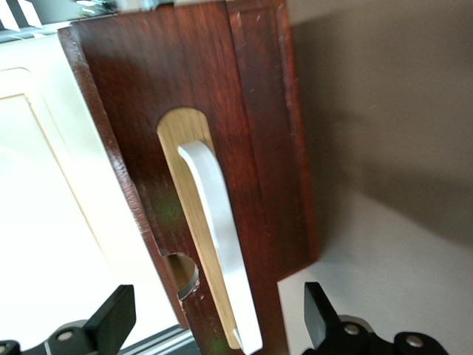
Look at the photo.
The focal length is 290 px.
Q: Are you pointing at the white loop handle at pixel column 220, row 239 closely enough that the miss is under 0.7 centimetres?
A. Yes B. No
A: B.
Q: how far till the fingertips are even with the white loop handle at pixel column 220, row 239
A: 6 millimetres
